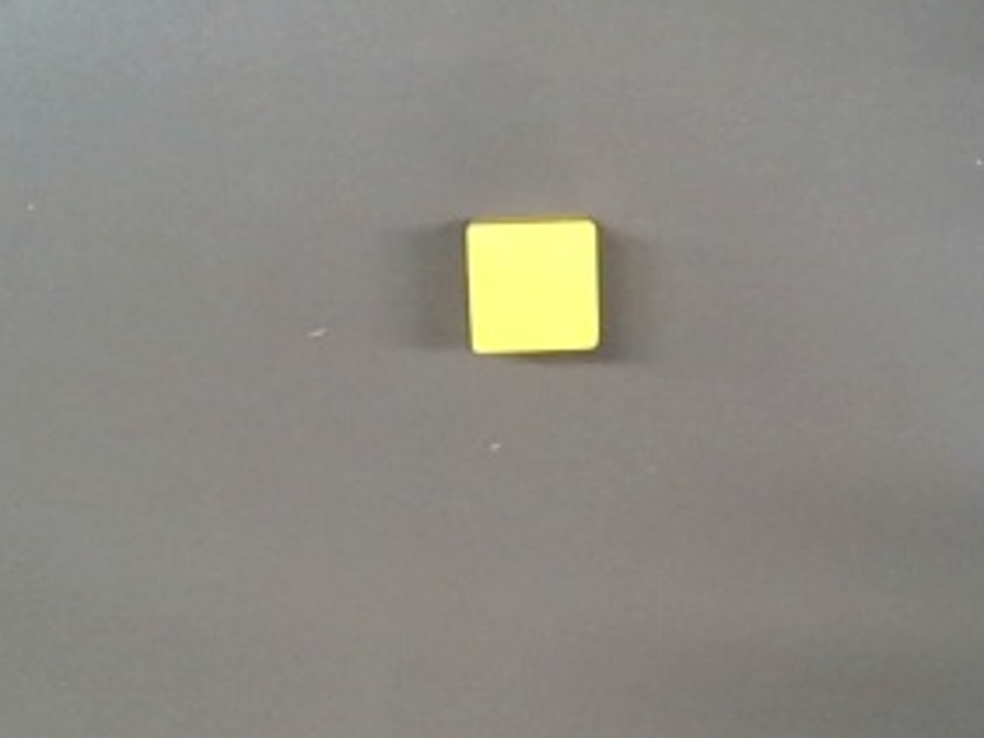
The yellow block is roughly 0.048 m across.
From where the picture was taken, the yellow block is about 0.522 m away.
